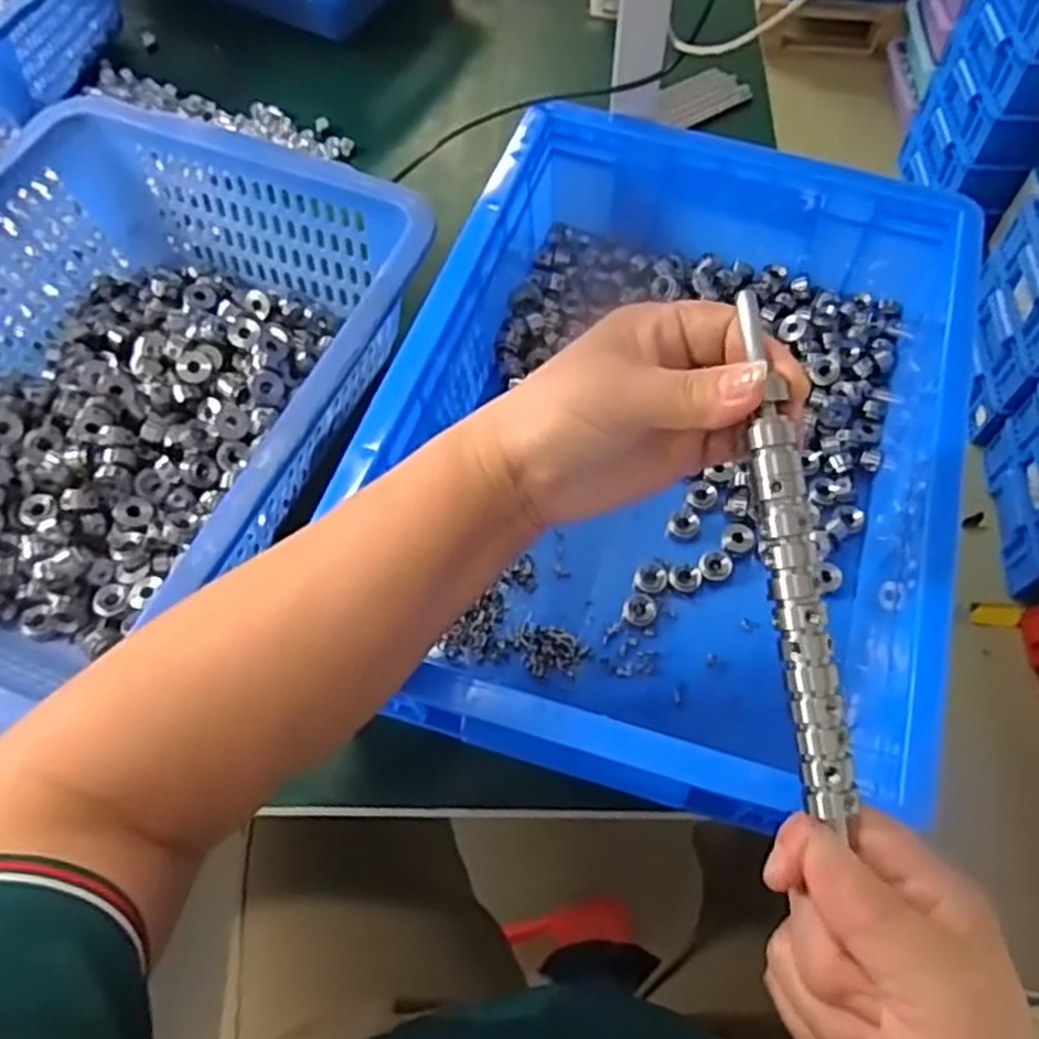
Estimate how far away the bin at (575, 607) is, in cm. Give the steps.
Opposite edges: (657, 124), (662, 807)
Actual span ≈ 41.2 cm
Span in the image = √((662 - 657)² + (807 - 124)²) = 683 px
Focal length ≈ 790 px
Distance = focal length · actual span / span in the image = 790 · 41.2 / 683 = 47.7 cm
